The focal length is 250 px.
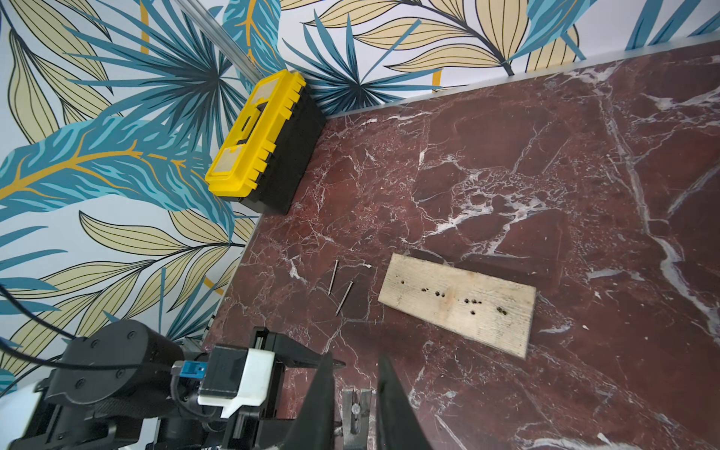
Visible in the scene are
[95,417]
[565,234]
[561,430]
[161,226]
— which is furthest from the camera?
[161,226]

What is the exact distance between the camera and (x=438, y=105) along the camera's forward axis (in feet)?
1.889

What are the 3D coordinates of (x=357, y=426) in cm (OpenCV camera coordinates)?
(0.1, 4.9, 6.4)

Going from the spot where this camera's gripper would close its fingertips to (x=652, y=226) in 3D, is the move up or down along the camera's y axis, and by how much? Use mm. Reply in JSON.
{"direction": "up", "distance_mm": 45}

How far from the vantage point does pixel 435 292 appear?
37.0 centimetres

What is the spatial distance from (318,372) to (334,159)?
0.653 meters

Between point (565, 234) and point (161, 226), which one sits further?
point (161, 226)

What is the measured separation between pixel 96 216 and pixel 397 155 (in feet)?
2.220

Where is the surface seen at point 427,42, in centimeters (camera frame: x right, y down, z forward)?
(15.6, -35.4, 53.5)

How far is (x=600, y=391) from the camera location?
27.5 centimetres

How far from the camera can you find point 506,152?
0.444 meters

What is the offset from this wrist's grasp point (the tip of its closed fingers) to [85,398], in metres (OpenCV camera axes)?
(-0.198, 0.071, 0.091)

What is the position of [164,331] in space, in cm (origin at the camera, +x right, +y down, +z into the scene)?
(-50.3, 27.3, 67.1)

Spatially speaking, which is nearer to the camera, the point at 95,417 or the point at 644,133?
the point at 95,417

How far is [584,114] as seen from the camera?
0.402m

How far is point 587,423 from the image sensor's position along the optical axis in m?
0.270

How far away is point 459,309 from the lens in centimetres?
34.4

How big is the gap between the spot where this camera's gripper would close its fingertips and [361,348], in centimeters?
37.2

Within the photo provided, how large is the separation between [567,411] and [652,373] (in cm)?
9.0

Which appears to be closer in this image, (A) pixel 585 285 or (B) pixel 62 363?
(B) pixel 62 363

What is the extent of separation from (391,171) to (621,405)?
1.507 feet

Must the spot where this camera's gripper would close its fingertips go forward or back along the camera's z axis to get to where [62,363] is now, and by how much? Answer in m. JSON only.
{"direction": "forward", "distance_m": 0.102}

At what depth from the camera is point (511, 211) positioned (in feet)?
1.310

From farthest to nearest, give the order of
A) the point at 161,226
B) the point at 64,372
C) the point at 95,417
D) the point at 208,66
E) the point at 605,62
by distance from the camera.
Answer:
1. the point at 208,66
2. the point at 161,226
3. the point at 605,62
4. the point at 95,417
5. the point at 64,372

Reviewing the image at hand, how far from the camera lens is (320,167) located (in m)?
0.716

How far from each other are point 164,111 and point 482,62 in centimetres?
74.9

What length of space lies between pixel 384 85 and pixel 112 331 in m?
0.677
